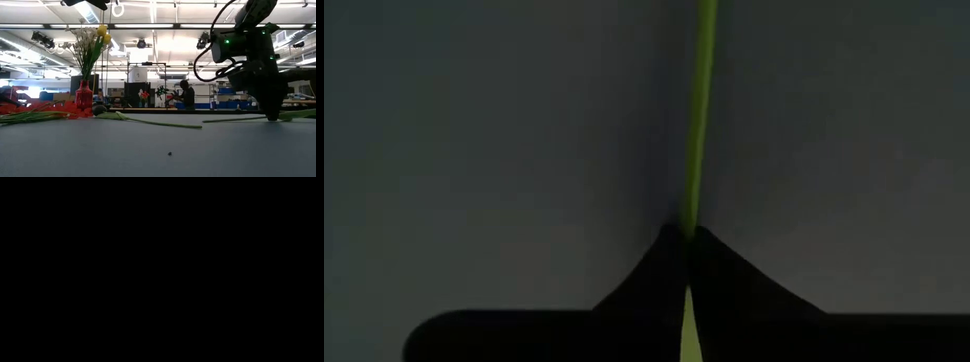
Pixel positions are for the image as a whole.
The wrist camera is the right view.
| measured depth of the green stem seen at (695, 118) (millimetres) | 91 |
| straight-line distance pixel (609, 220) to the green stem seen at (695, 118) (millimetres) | 41 |
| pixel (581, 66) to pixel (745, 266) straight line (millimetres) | 63 |
